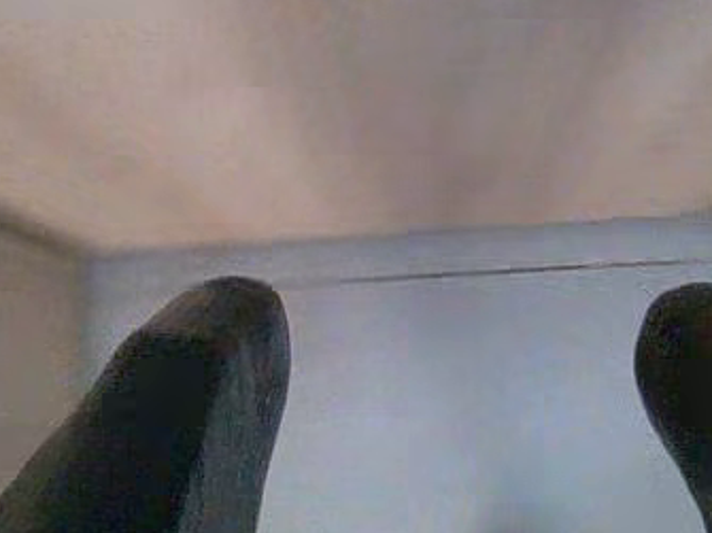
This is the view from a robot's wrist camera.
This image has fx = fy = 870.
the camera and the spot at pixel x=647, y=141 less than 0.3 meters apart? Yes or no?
no
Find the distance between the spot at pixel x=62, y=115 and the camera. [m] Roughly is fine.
The distance between the lens and the spot at pixel x=62, y=115 is 0.36 meters.
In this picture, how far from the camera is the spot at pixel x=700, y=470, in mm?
From the lens, the spot at pixel x=700, y=470 is about 88 millimeters away.
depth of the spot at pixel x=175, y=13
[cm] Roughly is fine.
The z-distance from the camera to the spot at pixel x=175, y=13 is 26 centimeters.
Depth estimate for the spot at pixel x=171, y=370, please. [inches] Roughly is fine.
Measured from the camera, the spot at pixel x=171, y=370 is 3 inches away.
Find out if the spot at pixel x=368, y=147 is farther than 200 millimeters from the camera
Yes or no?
yes
